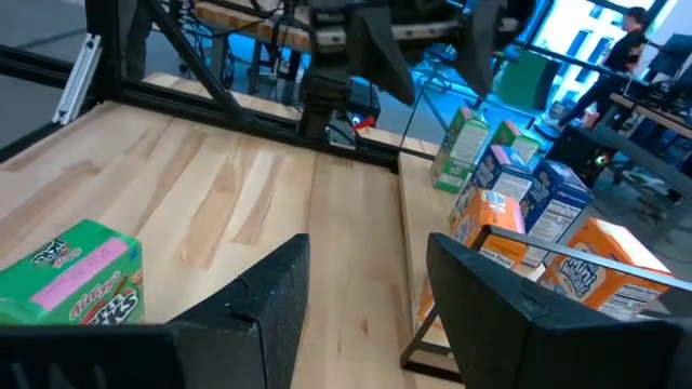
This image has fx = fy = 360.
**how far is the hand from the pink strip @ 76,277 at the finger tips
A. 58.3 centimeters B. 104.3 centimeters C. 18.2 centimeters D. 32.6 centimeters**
C. 18.2 centimeters

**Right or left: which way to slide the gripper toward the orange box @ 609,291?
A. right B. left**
A. right

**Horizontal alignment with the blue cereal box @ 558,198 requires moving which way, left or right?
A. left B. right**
B. right

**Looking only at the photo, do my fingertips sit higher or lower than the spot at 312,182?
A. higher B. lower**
B. lower

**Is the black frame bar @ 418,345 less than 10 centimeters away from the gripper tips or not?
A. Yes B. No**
B. No

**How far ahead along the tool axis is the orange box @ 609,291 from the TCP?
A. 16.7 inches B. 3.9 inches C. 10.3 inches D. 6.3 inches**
D. 6.3 inches

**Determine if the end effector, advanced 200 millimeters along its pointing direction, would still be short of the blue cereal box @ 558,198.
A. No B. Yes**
B. Yes

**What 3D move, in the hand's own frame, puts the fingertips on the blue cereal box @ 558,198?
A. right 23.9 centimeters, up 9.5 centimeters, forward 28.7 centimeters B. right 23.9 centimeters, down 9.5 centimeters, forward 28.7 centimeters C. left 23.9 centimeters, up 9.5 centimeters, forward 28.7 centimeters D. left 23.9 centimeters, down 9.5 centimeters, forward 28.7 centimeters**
B. right 23.9 centimeters, down 9.5 centimeters, forward 28.7 centimeters

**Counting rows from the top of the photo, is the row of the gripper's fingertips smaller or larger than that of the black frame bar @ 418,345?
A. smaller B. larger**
A. smaller

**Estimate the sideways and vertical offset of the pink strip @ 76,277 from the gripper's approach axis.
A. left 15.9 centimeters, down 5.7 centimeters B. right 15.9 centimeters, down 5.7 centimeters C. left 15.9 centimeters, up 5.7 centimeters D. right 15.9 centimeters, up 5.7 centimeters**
A. left 15.9 centimeters, down 5.7 centimeters

